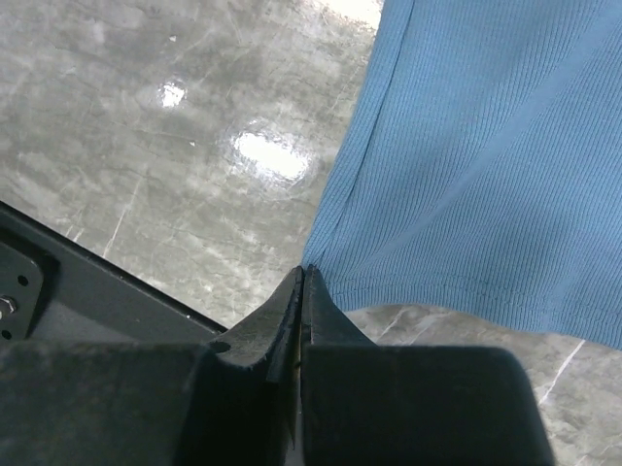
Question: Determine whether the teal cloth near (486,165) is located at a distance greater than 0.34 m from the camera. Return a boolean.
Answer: False

